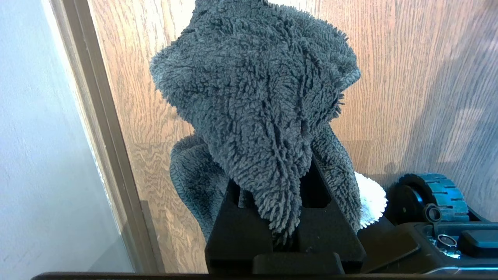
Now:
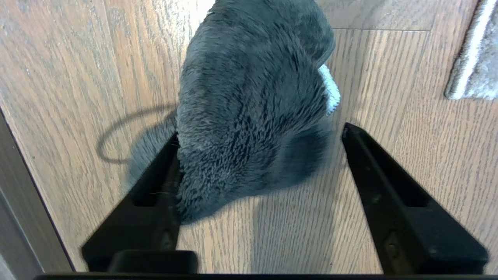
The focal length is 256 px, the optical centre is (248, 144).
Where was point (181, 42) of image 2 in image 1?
out of view
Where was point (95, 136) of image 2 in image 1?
[141, 23]
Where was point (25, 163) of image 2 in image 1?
[98, 47]
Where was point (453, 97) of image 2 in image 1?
out of view
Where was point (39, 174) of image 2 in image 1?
[106, 55]
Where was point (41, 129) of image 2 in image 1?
[109, 21]
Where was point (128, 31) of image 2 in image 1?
out of view
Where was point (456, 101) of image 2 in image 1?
out of view
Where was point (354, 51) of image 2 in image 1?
out of view
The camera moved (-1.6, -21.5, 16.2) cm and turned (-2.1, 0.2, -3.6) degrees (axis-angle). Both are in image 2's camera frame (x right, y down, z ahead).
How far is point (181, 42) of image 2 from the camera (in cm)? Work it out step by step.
Same point in image 1: out of view, so can't triangulate
Estimated depth ≈ 20.3 cm
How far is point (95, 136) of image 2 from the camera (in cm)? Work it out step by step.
Same point in image 1: (141, 23)
Lens distortion: small
Without the rotation = (141, 23) rotated by (2.1, -0.2, 3.6) degrees = (146, 4)
Shift in y = 4 − 136 = -132 px
Pixels from centre = 4 − 144 = -140 px
Depth = (focal length × move down − pixels from centre × move ahead) ÷ shift = (256 × (-21.5) − (-140) × 16.2) ÷ (-132) = (-5504 − (-2268)) ÷ (-132) = -3236 ÷ (-132) = 24.5 cm
